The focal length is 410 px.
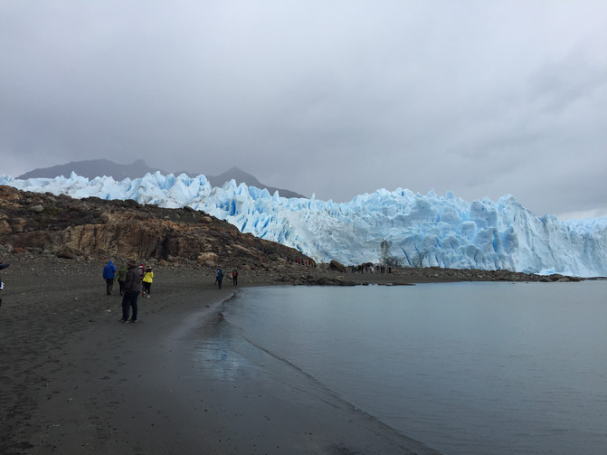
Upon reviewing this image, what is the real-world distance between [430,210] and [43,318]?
63412 millimetres

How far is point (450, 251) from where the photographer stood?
62375mm

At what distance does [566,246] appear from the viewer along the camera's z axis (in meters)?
70.6

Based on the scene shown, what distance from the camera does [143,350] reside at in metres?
7.02

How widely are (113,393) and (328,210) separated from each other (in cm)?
6332

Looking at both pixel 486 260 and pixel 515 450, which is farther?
pixel 486 260

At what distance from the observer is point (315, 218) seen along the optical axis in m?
63.4

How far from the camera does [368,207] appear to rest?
73000 millimetres

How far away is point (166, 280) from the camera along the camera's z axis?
23734 mm

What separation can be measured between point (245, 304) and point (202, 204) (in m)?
45.3

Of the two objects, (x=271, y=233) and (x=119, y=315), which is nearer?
(x=119, y=315)

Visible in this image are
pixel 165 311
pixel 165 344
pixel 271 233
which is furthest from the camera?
pixel 271 233

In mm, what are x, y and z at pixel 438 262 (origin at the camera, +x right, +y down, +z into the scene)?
(20689, 5415, 63188)

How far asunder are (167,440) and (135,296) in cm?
692

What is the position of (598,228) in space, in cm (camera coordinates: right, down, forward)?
(5059, 16, 7062)

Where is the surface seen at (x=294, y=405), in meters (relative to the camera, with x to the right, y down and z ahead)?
(-0.11, 2.15, 4.97)

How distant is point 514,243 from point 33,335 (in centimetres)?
6708

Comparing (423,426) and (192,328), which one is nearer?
(423,426)

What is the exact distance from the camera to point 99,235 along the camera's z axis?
3098cm

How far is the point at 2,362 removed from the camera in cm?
548

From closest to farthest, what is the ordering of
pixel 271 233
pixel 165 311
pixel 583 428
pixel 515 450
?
pixel 515 450 → pixel 583 428 → pixel 165 311 → pixel 271 233

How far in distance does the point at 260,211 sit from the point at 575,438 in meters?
60.5

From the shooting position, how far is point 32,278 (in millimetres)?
18016
